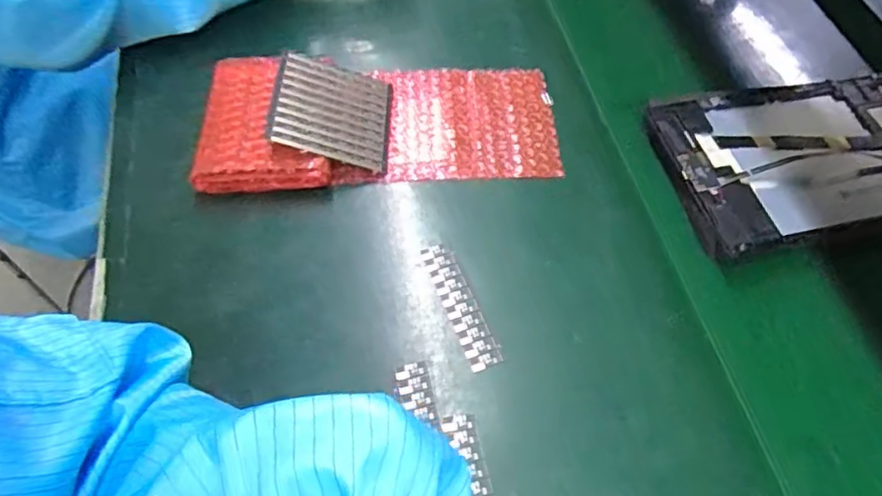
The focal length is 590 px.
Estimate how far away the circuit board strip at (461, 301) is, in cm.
39.6
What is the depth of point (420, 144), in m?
0.454
